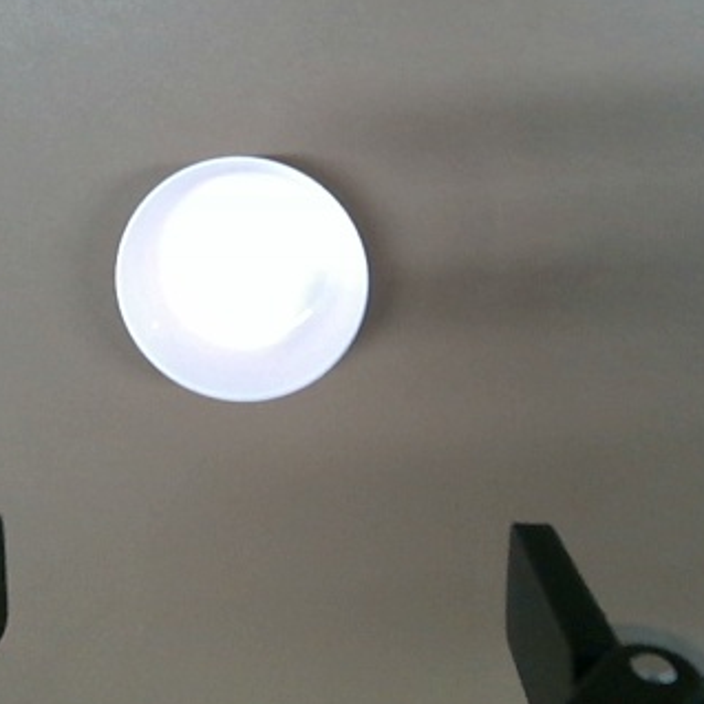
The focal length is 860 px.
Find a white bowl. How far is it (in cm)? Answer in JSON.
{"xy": [243, 265], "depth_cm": 44.0}
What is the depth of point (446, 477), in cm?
47.3
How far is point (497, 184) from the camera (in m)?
0.437
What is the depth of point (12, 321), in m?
0.453
